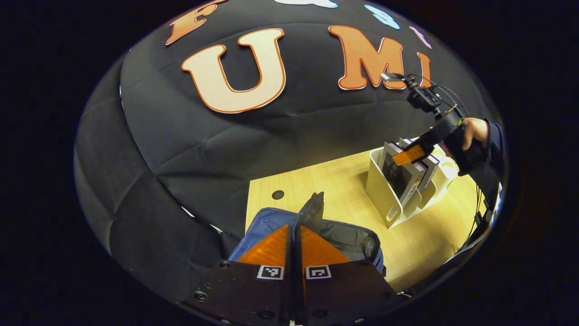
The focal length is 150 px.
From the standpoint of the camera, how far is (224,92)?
39.0 centimetres

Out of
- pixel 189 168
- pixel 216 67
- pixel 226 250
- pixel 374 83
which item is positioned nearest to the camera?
pixel 216 67

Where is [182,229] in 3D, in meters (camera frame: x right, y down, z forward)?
(-0.487, 0.333, 0.463)

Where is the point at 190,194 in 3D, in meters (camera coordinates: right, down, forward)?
(-0.473, 0.161, 0.569)

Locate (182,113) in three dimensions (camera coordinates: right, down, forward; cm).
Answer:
(-38.8, -21.5, 38.8)

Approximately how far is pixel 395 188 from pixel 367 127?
35.2 cm

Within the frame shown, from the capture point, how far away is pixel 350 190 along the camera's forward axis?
568 mm

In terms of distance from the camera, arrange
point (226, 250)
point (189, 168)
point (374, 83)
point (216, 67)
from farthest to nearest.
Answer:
point (226, 250)
point (189, 168)
point (374, 83)
point (216, 67)

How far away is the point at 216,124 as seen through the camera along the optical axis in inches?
18.56

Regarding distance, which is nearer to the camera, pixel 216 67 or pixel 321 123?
pixel 216 67

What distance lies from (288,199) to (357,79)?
0.619 metres

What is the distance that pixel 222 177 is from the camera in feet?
2.121

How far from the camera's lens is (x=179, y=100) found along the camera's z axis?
359 mm

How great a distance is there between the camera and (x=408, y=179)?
298 mm

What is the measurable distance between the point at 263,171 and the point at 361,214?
0.503 metres

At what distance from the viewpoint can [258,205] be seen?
62.3 cm

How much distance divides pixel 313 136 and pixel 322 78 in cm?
27.2

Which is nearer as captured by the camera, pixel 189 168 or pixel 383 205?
pixel 383 205

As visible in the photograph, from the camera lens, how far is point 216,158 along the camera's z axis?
56.6 cm

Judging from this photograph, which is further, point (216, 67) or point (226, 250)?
point (226, 250)

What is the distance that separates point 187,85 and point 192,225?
0.698 m

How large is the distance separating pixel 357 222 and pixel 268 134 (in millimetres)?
504

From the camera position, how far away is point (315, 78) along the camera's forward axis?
392 millimetres
